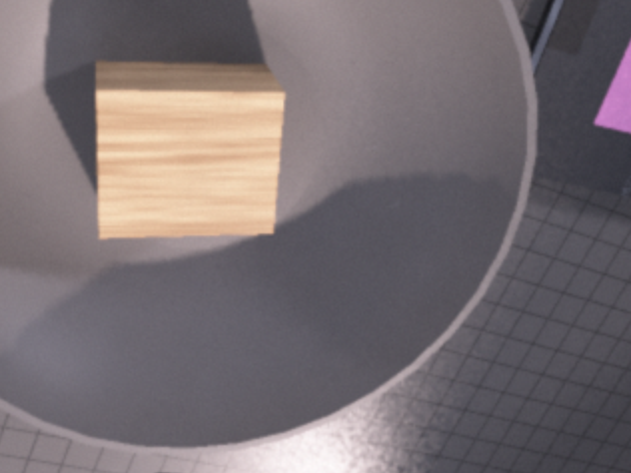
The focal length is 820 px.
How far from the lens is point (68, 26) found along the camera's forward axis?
0.771ft

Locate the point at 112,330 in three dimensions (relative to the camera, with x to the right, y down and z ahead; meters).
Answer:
(-0.068, 0.031, 0.276)

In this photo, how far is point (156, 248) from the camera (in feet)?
0.91

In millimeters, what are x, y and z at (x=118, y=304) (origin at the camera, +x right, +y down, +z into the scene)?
(-67, 23, 277)

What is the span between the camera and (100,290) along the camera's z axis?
0.27m

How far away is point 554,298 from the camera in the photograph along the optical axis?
33.6 cm

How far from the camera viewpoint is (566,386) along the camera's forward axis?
360 millimetres

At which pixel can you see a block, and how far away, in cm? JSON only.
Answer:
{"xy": [186, 148], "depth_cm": 23.4}

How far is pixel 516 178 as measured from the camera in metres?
0.26

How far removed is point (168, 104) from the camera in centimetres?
22.6

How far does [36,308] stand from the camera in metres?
0.26
